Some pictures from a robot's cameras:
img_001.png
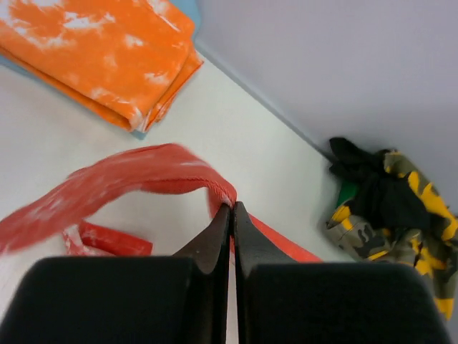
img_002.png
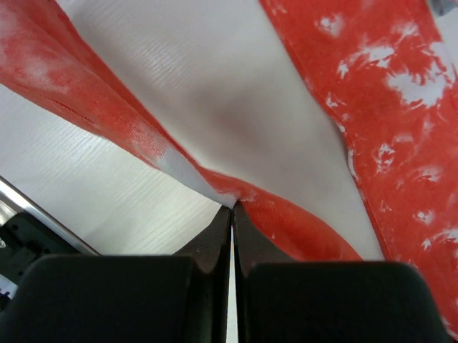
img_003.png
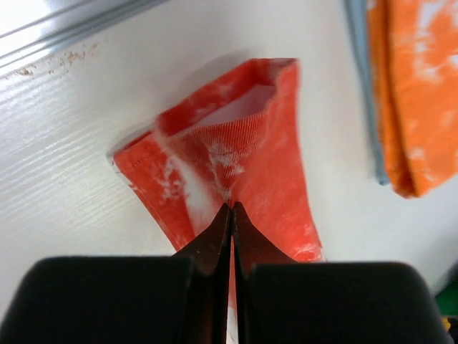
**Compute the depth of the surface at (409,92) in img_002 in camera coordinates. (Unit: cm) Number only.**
32.3

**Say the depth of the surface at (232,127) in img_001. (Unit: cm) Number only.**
55.2

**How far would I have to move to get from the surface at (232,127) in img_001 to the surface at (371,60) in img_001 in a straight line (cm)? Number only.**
28.3

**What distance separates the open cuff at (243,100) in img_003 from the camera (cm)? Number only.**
21.6

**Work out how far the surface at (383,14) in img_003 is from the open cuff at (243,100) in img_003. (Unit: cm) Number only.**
14.8

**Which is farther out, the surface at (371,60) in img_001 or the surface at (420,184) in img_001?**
surface at (420,184) in img_001

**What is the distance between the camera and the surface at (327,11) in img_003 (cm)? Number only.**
25.6

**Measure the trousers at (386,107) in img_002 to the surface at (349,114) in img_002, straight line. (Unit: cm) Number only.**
4.9

